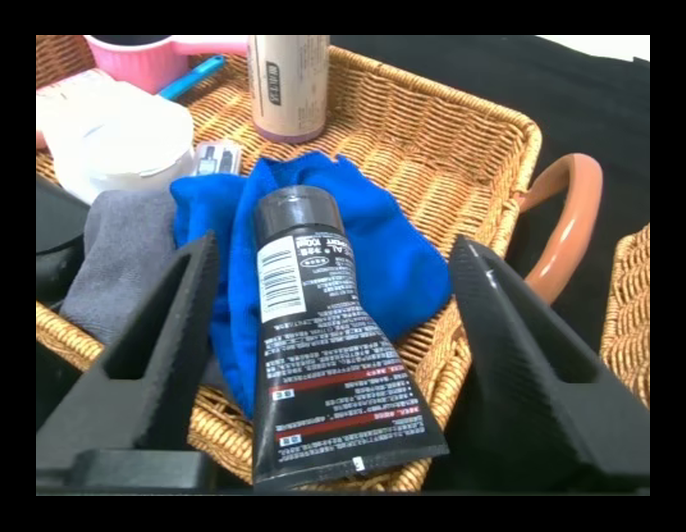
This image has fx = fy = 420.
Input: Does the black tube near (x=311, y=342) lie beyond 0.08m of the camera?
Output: Yes.
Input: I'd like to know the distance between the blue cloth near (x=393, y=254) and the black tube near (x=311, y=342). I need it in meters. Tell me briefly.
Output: Best guess: 0.102m.
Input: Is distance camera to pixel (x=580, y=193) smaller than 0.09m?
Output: No.
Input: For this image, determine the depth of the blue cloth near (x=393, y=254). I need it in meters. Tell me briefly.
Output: It's roughly 0.250m from the lens.
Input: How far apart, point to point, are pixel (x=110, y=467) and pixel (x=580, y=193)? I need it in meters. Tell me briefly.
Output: 0.186m or so.
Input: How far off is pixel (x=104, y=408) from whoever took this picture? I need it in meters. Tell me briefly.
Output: It's about 0.068m away.
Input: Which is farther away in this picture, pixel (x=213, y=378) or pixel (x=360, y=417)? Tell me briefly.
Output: Pixel (x=213, y=378) is the farther one.
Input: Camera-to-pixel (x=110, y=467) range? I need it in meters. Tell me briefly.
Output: 0.058m from the camera.
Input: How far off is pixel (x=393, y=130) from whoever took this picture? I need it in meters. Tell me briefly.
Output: The camera is 0.360m from pixel (x=393, y=130).
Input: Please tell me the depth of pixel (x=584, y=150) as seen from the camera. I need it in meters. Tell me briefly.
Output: Pixel (x=584, y=150) sits about 0.398m away.
